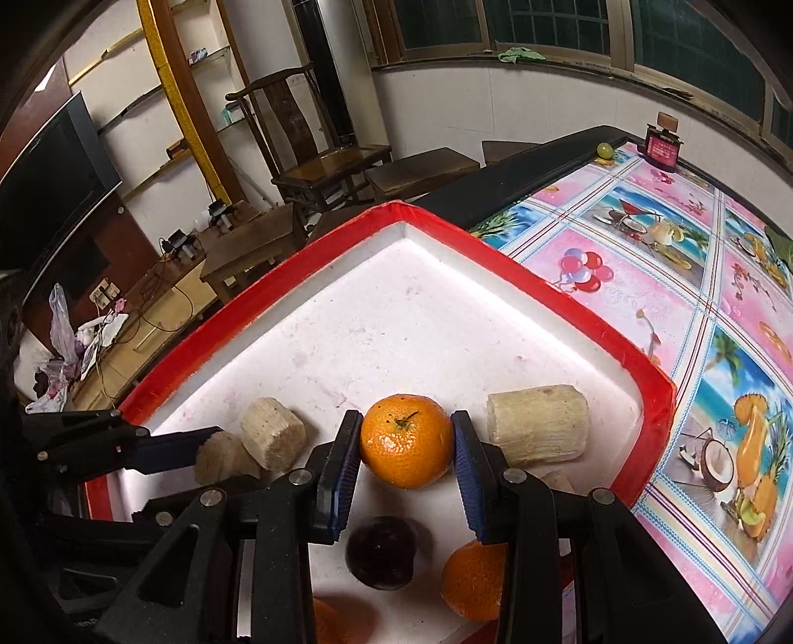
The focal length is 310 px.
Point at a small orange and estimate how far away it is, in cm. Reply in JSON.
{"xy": [406, 432], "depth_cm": 9.8}
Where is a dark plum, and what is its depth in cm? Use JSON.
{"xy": [381, 549], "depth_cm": 8.7}
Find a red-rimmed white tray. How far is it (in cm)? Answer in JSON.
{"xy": [395, 302], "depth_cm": 17.7}
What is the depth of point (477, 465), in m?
0.083
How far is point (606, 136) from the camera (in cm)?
34.7
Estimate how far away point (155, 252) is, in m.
1.323
